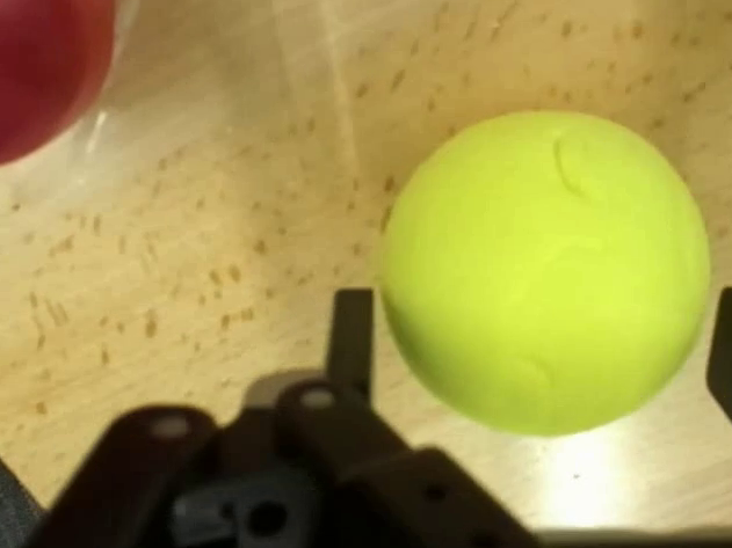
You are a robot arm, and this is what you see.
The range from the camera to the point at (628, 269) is 13.7 cm.
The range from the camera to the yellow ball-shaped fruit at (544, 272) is 13.7 cm.
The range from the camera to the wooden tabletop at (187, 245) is 19.5 cm.
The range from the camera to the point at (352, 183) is 18.7 cm.
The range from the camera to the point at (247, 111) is 18.4 cm.
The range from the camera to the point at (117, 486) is 10.1 cm.
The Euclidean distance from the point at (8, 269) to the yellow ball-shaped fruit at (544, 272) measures 12.8 cm.
